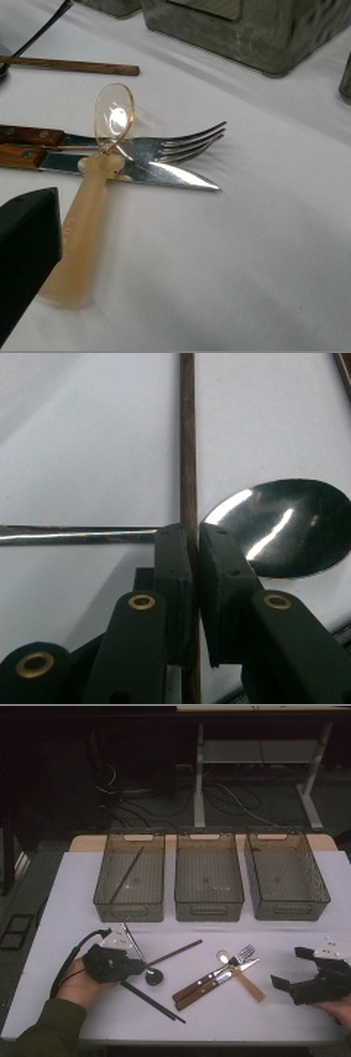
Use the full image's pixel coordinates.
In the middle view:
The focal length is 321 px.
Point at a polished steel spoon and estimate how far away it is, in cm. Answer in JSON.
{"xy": [291, 526], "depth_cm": 11.3}
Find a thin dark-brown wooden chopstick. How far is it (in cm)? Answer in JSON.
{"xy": [188, 434], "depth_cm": 13.5}
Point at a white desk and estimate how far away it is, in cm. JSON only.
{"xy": [31, 449], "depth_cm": 12.9}
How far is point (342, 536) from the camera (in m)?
0.105
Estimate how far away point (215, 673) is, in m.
0.087
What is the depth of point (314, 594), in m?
0.113
